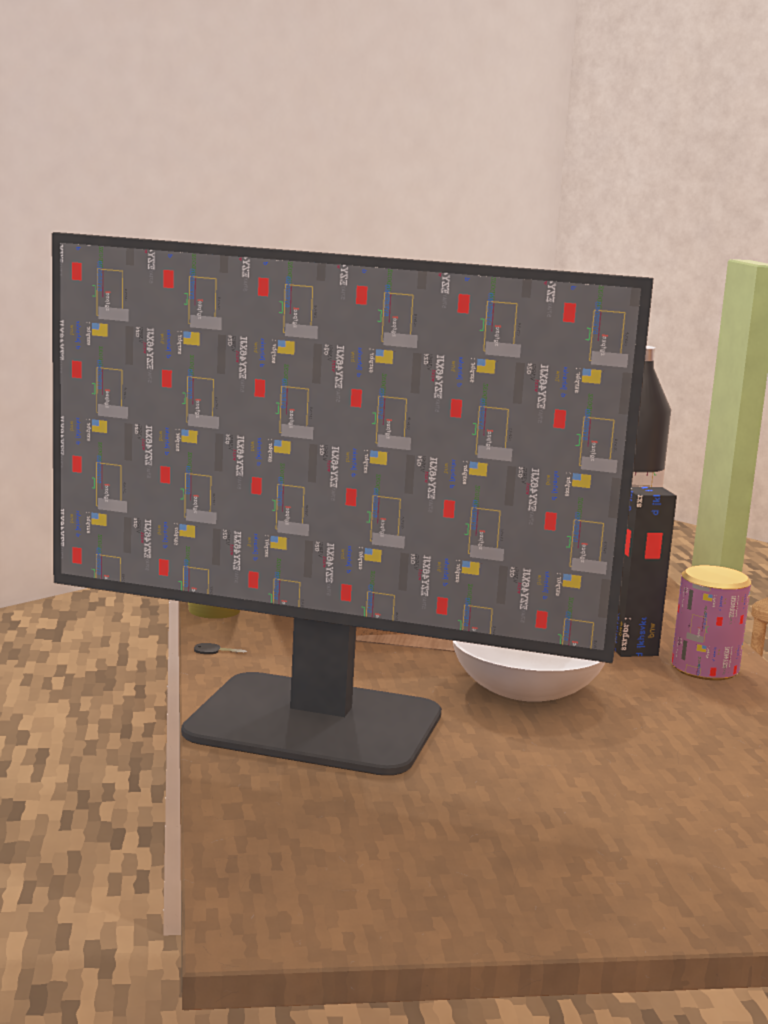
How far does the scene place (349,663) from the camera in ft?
4.22

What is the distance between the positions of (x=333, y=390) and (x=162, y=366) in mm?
165

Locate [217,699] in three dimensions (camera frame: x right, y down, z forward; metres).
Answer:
(-0.162, 0.182, 1.317)

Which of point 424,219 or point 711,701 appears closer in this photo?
point 711,701

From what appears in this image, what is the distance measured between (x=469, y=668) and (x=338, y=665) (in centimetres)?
15.7

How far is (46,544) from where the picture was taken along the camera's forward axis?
4.08 meters

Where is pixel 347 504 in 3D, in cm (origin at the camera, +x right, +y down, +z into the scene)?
(-3.3, -0.7, 123.1)

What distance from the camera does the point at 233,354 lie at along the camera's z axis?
1.23 meters

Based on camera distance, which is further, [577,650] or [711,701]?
[711,701]

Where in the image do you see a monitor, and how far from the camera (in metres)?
(345, 462), 1.222 metres

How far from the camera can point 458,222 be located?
5.18 metres

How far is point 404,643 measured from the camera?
152.4 cm

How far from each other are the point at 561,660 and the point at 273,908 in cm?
56.4

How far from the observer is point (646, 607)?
151.5cm

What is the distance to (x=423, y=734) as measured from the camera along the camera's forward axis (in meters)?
1.26

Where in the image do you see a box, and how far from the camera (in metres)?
(645, 571), 1.504 metres

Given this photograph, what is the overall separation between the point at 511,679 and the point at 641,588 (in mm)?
247

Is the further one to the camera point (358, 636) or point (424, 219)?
point (424, 219)

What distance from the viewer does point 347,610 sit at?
1255mm
